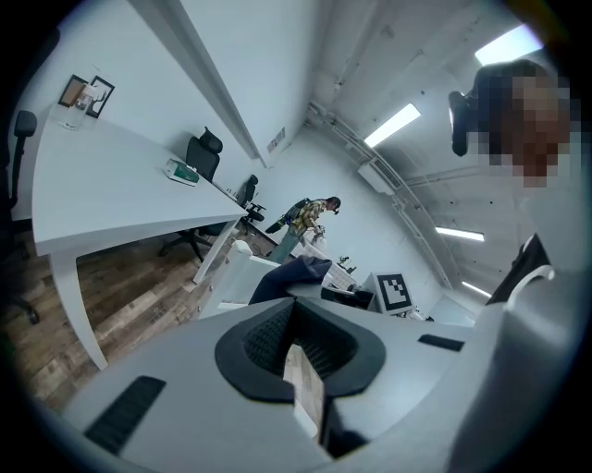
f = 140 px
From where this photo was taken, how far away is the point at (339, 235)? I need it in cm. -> 332 centimetres
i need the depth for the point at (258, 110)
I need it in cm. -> 131 centimetres
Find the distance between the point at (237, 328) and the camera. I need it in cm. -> 7 centimetres
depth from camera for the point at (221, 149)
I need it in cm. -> 121 centimetres
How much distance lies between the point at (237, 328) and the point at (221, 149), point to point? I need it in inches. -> 64 inches
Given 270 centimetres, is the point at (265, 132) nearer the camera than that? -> yep
